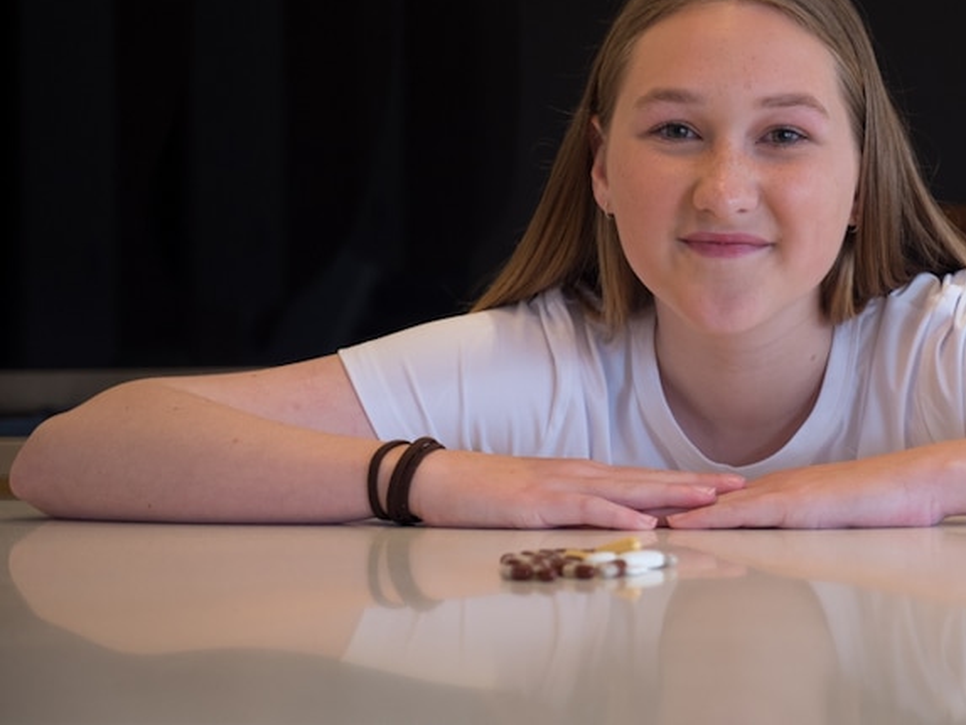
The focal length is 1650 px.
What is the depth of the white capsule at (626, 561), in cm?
84.0
